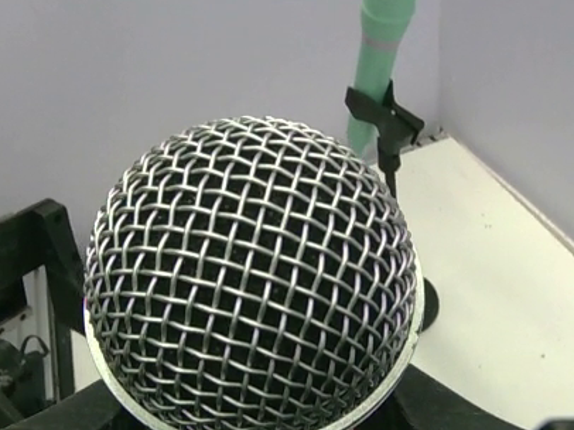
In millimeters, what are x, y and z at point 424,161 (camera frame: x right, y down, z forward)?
(239, -91, 965)

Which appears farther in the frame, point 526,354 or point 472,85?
point 472,85

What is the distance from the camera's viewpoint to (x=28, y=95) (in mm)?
770

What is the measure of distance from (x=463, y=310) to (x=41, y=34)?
655mm

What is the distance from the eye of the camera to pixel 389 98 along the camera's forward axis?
21.53 inches

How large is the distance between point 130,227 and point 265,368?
2.8 cm

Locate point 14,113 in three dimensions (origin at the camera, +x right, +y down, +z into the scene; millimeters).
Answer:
(-374, -138, 778)

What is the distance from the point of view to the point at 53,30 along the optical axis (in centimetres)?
73.6

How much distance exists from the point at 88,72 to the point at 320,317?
787 mm

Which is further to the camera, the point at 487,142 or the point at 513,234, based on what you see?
the point at 487,142

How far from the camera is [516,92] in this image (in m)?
0.80

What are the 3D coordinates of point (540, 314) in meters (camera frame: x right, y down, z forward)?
(0.326, 0.128, 0.697)

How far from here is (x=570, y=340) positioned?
662 millimetres

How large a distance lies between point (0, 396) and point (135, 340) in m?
0.33

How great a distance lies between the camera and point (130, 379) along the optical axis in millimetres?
80

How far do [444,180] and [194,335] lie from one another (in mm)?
893

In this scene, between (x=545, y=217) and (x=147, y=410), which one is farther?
(x=545, y=217)

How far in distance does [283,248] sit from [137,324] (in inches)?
0.90

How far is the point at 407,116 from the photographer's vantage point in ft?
1.76

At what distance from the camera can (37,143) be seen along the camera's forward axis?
81.3 centimetres

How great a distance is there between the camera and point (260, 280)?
75mm

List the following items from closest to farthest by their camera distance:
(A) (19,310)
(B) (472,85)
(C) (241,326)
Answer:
(C) (241,326)
(A) (19,310)
(B) (472,85)

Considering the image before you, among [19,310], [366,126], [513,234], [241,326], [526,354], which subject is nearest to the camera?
[241,326]
